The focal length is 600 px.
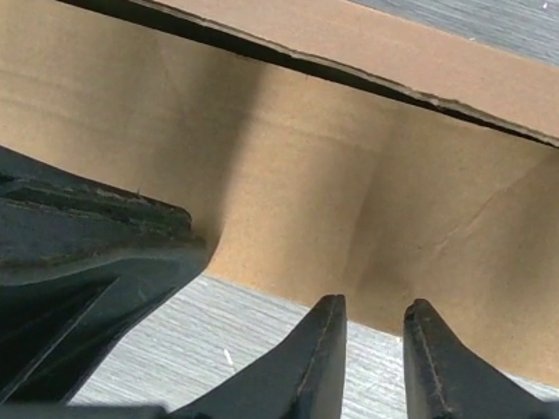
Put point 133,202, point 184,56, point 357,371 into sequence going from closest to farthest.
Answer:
point 133,202, point 184,56, point 357,371

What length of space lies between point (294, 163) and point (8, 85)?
0.274 ft

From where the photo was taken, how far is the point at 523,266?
0.475ft

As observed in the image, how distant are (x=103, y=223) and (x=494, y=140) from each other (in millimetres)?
93

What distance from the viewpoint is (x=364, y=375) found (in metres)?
0.34

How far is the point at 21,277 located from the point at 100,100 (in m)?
0.09

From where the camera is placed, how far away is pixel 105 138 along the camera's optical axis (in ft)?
0.57

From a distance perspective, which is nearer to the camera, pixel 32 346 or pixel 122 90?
pixel 32 346

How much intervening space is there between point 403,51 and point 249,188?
6.0cm

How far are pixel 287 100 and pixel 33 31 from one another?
74 mm

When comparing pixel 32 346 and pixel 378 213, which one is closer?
pixel 32 346

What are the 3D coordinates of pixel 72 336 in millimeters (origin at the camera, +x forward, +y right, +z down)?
(134, -43, 27)

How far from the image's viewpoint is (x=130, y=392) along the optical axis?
1.236 feet

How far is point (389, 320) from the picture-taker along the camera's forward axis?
0.504 feet

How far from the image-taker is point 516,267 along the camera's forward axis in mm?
145

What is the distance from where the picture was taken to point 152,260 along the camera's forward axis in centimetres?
13.8

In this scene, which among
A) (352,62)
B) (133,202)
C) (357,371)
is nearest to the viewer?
(352,62)

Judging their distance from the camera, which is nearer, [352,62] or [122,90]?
[352,62]

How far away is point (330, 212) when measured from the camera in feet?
0.52

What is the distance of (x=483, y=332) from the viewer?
0.15m

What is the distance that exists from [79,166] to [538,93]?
0.12 m

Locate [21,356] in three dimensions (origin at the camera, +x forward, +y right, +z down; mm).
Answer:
(118, -47, 27)

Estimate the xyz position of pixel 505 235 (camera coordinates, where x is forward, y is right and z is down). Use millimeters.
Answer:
(146, 58, 7)
